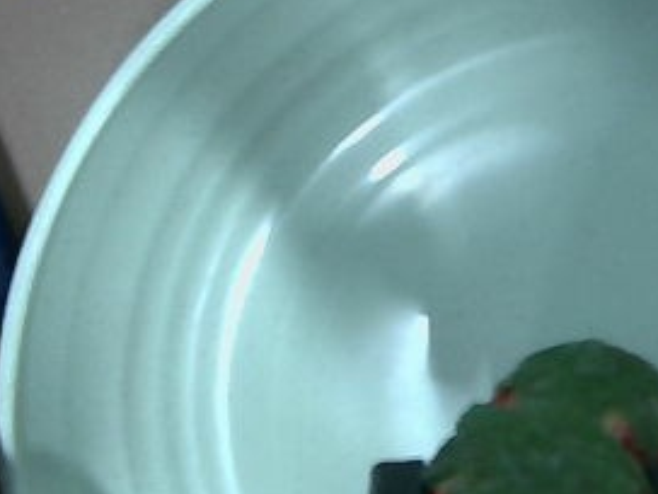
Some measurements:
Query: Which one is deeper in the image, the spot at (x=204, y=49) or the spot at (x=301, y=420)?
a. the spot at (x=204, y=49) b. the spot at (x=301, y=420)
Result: b.
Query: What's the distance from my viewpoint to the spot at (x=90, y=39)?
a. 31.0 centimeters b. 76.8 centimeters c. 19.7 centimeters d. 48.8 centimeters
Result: c.
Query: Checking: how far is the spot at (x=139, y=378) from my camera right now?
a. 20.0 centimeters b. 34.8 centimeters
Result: a.
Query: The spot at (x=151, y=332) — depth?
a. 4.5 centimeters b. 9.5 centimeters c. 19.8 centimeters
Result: c.
